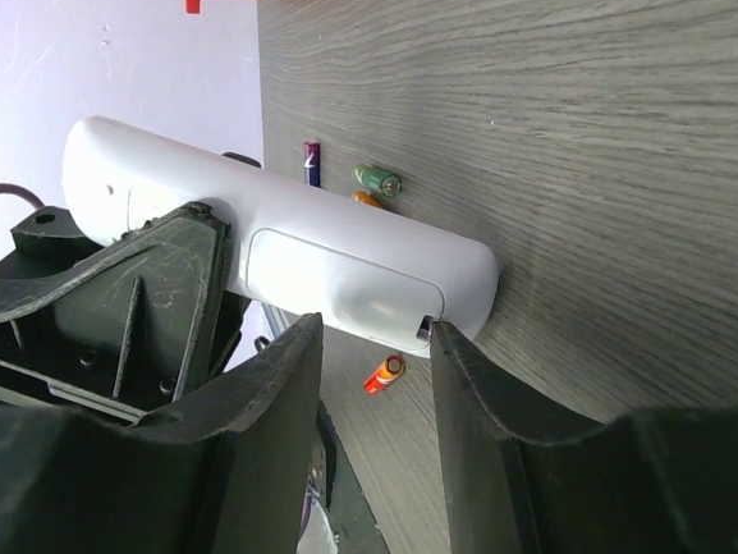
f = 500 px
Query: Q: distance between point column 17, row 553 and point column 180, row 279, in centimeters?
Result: 12.8 centimeters
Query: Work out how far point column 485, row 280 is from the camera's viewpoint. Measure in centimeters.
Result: 14.7 centimeters
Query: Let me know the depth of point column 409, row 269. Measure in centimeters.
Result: 14.5 centimeters
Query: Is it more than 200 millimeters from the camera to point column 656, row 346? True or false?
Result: false
